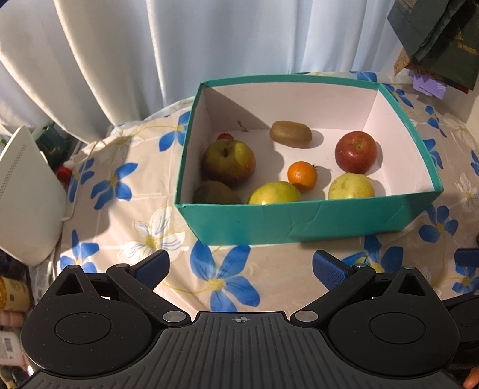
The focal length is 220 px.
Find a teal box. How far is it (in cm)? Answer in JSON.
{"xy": [243, 107], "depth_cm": 32.8}
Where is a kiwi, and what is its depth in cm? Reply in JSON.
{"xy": [292, 134], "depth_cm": 31.6}
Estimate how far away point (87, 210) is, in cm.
32.0
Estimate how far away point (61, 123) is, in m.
0.33
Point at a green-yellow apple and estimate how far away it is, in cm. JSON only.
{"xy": [228, 162], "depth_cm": 26.8}
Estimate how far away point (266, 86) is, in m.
0.29
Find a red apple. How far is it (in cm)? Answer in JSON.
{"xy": [356, 150], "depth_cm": 27.6}
